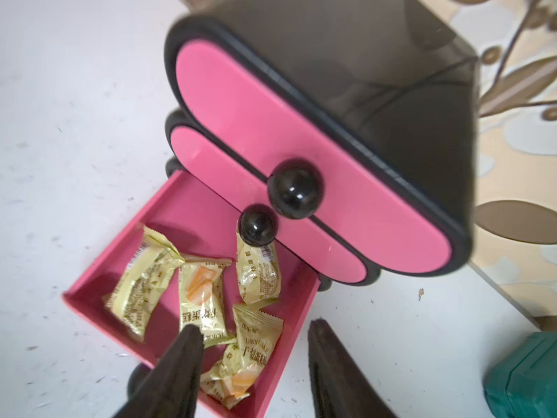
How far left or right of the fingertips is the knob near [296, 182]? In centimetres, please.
2.1 centimetres right
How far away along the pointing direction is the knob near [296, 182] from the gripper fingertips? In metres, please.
approximately 0.046 metres
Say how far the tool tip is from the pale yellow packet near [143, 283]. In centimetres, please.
approximately 12.9 centimetres
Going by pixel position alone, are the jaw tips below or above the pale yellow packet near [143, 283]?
below
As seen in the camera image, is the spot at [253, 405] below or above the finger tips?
below
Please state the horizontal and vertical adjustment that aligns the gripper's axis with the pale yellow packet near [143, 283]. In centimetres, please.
8.9 centimetres left, then 4.9 centimetres down
